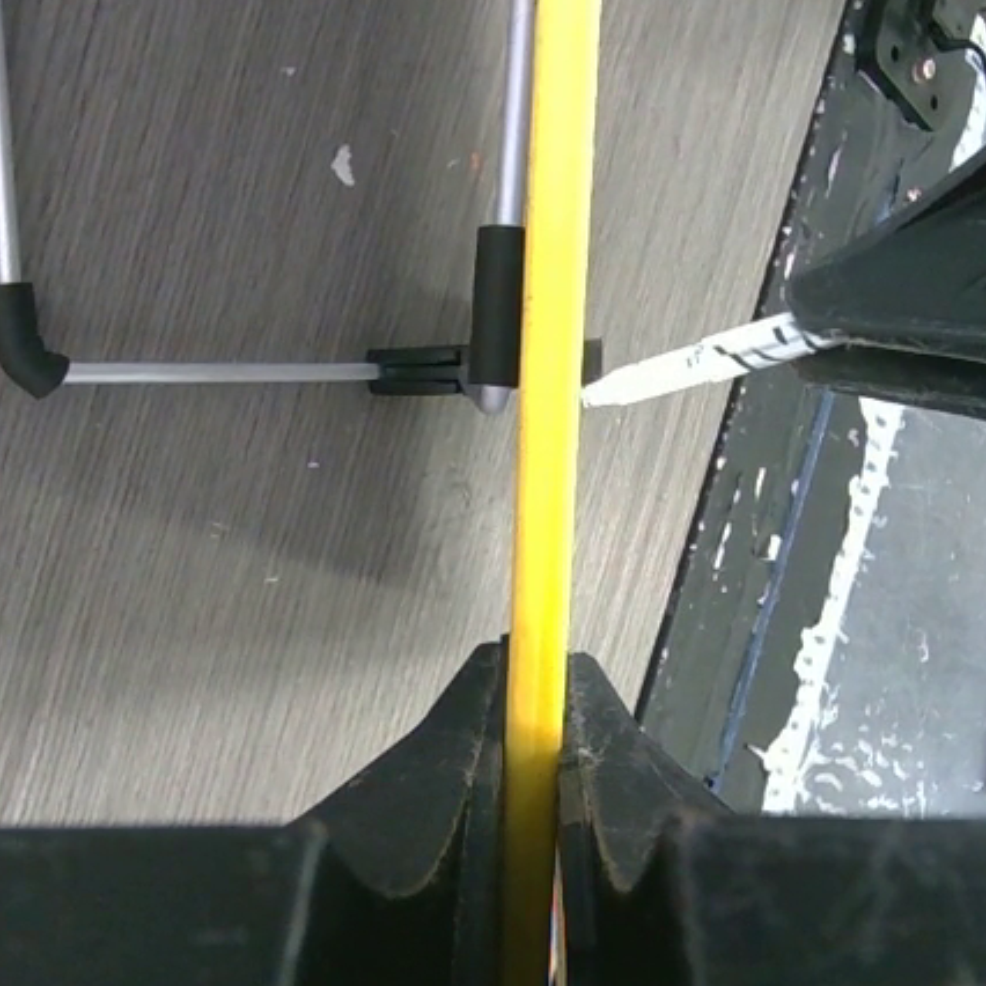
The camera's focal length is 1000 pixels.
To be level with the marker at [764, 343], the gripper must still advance 9.0 centimeters.
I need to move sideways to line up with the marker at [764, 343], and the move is 5.0 centimeters to the right.
